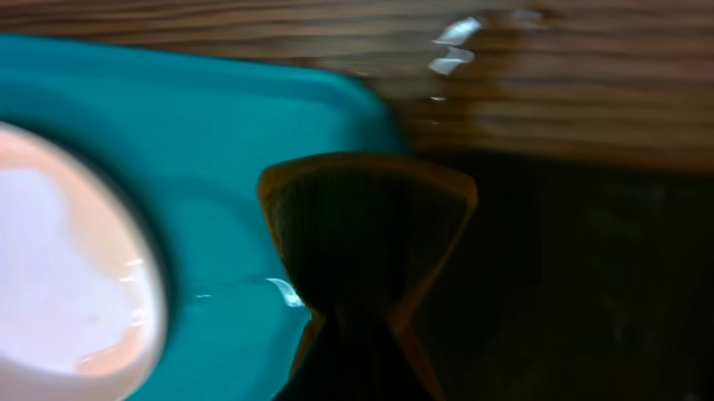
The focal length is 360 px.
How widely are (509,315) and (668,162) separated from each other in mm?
106

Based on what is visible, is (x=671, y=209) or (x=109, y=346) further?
(x=109, y=346)

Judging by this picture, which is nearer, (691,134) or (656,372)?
(691,134)

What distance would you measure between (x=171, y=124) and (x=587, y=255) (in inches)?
8.83

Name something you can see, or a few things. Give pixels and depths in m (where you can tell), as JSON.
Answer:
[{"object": "dark sponge", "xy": [363, 223]}, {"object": "white plate", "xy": [56, 267], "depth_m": 0.221}]

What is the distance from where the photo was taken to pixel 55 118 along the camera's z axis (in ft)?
0.636

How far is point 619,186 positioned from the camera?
6.82 inches

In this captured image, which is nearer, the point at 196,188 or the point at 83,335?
the point at 196,188

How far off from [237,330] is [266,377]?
38 millimetres

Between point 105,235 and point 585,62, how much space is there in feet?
0.876

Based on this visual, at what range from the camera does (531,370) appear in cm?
20.3

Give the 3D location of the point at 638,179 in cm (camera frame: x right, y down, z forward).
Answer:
(13.7, -0.9, 17.2)

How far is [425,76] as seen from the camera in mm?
170

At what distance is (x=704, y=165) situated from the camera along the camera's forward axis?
167 mm

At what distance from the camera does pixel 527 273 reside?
188 millimetres

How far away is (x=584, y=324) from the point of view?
0.192m

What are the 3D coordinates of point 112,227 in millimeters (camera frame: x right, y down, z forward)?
(-140, 17, 208)

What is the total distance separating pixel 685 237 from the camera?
17.4cm
